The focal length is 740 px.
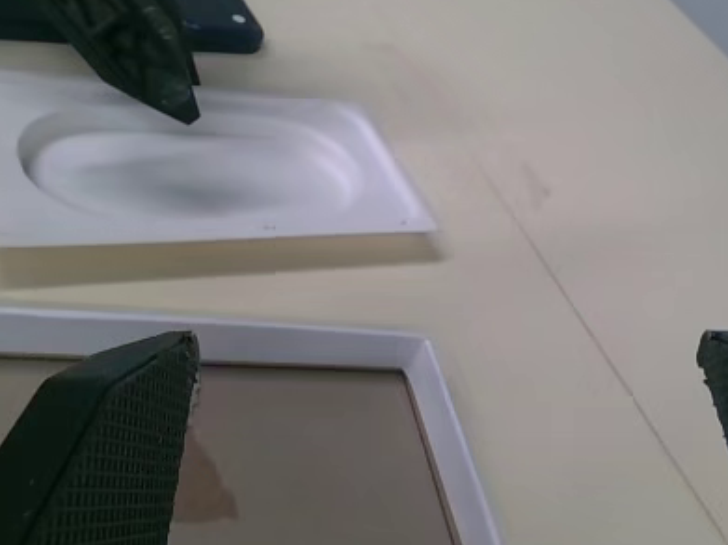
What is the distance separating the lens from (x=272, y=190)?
309 mm

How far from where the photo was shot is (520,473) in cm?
25.3

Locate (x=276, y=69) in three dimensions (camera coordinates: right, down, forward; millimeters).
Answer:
(-44, -103, 382)

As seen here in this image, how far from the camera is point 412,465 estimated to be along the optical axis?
23.9 cm

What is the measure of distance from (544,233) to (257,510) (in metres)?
0.213

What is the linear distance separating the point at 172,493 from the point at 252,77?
1.002 feet

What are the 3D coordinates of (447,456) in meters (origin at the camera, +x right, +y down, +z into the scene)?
(0.028, 0.062, 0.242)

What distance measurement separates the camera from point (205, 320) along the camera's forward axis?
0.236 m

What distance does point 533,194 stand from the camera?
38.3 cm

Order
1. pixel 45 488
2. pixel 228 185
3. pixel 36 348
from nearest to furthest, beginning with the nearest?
pixel 45 488 → pixel 36 348 → pixel 228 185

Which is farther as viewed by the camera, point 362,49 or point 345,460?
point 362,49

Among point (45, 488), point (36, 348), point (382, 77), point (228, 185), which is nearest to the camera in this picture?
point (45, 488)

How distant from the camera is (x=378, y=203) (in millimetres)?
326

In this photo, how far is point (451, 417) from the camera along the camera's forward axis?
0.246m

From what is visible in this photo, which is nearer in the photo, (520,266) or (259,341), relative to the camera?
(259,341)

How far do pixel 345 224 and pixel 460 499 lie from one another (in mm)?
126

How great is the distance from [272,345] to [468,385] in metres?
0.078

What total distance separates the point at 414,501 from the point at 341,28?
11.78 inches

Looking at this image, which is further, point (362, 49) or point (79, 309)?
point (362, 49)

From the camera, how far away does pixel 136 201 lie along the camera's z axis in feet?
0.912

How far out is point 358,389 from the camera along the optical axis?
254 millimetres

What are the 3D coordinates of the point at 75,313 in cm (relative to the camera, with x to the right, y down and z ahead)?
(-8.6, 1.2, 22.0)
